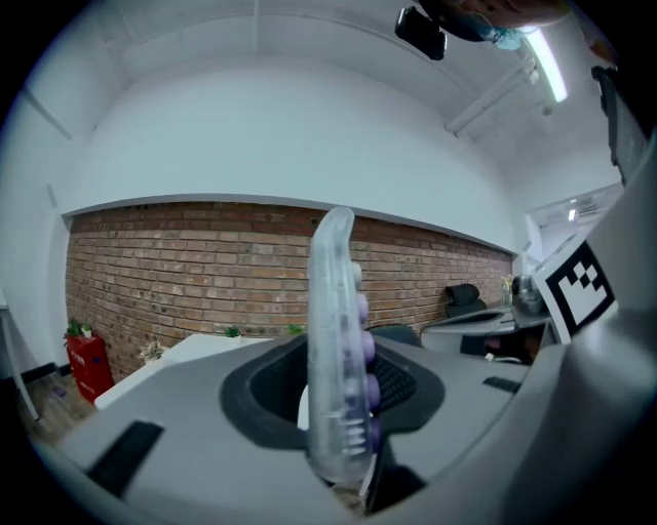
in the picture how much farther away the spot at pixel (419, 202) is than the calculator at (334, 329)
773 millimeters.

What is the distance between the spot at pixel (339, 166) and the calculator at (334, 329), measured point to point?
839 millimeters.

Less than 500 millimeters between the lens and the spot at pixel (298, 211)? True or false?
False.

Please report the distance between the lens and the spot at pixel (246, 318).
675 millimeters.

